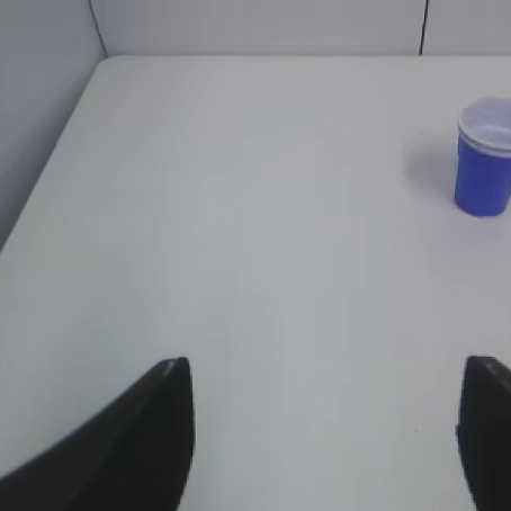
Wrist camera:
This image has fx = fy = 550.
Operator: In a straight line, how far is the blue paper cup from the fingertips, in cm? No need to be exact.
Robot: 44
